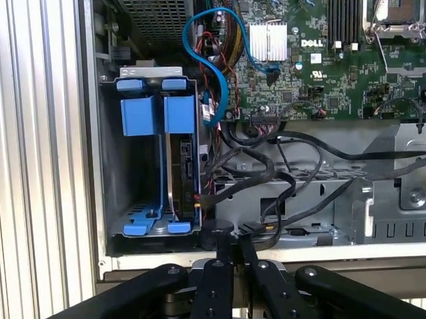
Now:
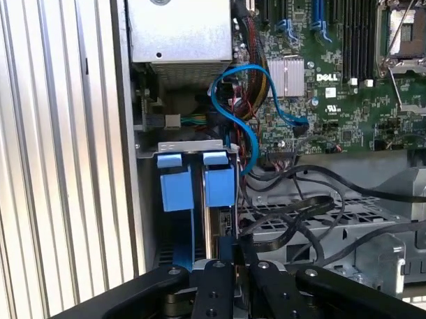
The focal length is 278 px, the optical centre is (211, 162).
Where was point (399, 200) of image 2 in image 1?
[380, 158]
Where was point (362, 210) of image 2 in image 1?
[346, 174]
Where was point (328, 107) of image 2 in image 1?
[313, 73]
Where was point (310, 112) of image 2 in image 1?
[295, 78]
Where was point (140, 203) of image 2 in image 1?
[99, 123]
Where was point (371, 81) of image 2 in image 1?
[355, 44]
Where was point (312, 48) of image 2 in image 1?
[296, 14]
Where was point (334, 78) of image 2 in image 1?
[320, 44]
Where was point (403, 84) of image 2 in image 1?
[392, 51]
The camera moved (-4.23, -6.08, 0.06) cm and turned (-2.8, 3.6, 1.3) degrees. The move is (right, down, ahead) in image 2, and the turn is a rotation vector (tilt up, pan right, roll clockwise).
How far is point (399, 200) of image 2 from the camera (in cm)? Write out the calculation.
In image 1: (380, 158)
Lens distortion: small
Without the rotation = (380, 158) rotated by (2.8, -3.6, -1.3) degrees = (357, 141)
Parallax in y = 141 - 200 = -59 px
Pixels from centre = 141 - 162 = -21 px
Depth = (focal length · move down - pixels from centre · move ahead) / parallax = (278 · (-6.08) - (-21) · 0.06) / (-59) = (-1690.24 - (-1.26)) / (-59) = -1688.98 / (-59) = 28.6 cm
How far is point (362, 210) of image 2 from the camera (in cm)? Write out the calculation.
In image 1: (346, 174)
Lens distortion: small
Without the rotation = (346, 174) rotated by (2.8, -3.6, -1.3) degrees = (325, 157)
Parallax in y = 157 - 210 = -53 px
Pixels from centre = 157 - 162 = -5 px
Depth = (focal length · move down - pixels from centre · move ahead) / parallax = (278 · (-6.08) - (-5) · 0.06) / (-53) = (-1690.24 - (-0.3)) / (-53) = -1689.94 / (-53) = 31.9 cm
